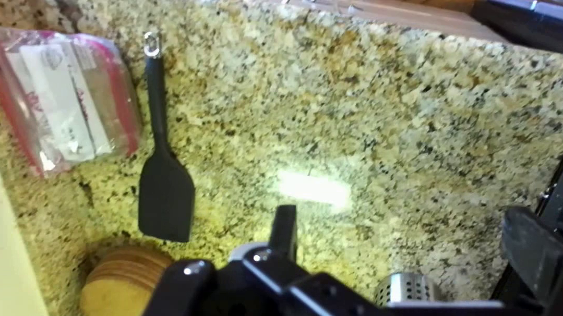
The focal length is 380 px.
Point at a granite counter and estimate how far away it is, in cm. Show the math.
Location: (385, 114)
Endpoints: (3, 176), (551, 176)
Size in the image = 551 - 3 = 548 px
Real size ≈ 77.2 cm
Distance = focal length · real size / size in the image = 380 · 77.2 / 548 = 53.5 cm
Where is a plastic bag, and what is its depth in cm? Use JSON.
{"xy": [67, 98], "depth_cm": 49.8}
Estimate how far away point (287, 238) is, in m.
0.129
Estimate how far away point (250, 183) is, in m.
0.611
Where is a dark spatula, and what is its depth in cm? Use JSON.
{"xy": [166, 198], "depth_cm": 63.7}
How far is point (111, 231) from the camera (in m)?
0.704
